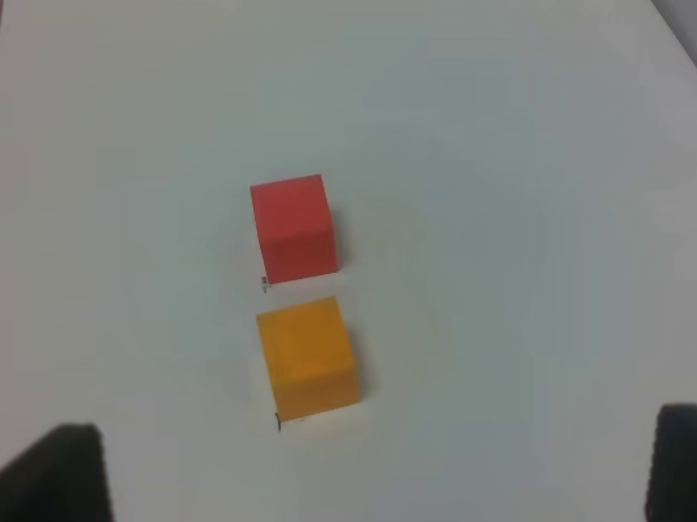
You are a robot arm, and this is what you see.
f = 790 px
The extra depth of pixel [43, 144] over pixel [643, 416] is 6 inches.
The z-distance from the camera to pixel [243, 106] is 22 inches.
From the viewpoint of this photo, pixel [95, 288] is 18 inches away.
Relative to the camera, pixel [291, 260] sits at a depth of 17 inches.
Straight-line distance, pixel [567, 335] to pixel [643, 416]: 2 inches.
From the viewpoint of this photo, pixel [154, 463] is 15 inches away.
